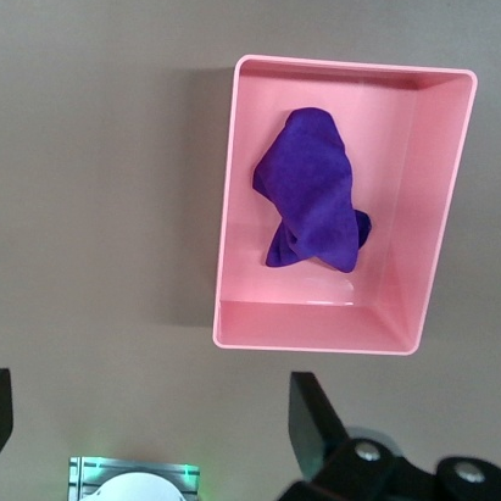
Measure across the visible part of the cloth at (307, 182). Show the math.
True size: about 17.6 cm
Opposite edges: (295, 111), (321, 259)
Size in pixels = sqrt((321 - 295)^2 + (259 - 111)^2) = 150 px
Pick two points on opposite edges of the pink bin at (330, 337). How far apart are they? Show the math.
True size: about 25.0 cm
Opposite edges: (223, 199), (446, 217)
Size in pixels = sqrt((446 - 223)^2 + (217 - 199)^2) = 224 px
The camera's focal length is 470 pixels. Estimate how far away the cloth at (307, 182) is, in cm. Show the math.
Distance = focal length * true size / size in pixels = 470 * 17.6 / 150 = 55.1 cm
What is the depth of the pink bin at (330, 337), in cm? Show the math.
Distance = focal length * true size / size in pixels = 470 * 25.0 / 224 = 52.5 cm
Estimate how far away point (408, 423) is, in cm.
69.3
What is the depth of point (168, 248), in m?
0.608
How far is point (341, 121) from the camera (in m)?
0.566
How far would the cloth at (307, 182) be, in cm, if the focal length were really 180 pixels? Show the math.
Distance = focal length * true size / size in pixels = 180 * 17.6 / 150 = 21.1 cm
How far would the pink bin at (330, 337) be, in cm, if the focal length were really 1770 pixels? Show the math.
Distance = focal length * true size / size in pixels = 1770 * 25.0 / 224 = 197.5 cm
